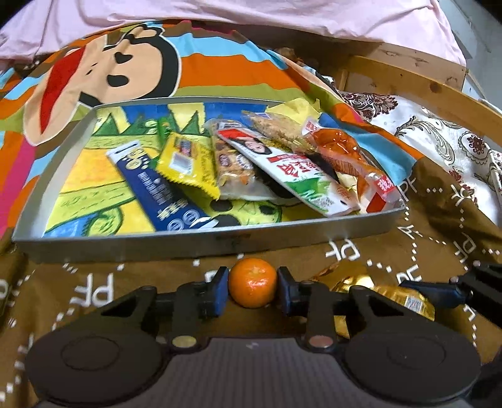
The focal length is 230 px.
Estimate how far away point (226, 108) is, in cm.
32.5
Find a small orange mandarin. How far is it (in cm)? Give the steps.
Location: (252, 281)
Edge pixels: (250, 309), (254, 257)
Apparent size = √((254 − 250)² + (309 − 257)²) = 52 px
Physical size ≈ 3.3 cm
Depth = focal length × physical size ÷ apparent size = 230 × 3.3 ÷ 52 = 14.6 cm
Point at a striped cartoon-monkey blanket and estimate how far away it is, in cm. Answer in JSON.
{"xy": [125, 65], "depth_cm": 31.9}
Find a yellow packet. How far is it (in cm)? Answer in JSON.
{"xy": [188, 163], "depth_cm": 17.5}
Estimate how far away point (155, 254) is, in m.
0.155
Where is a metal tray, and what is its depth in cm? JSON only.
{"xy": [200, 240], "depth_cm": 15.0}
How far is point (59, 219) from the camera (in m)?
0.166
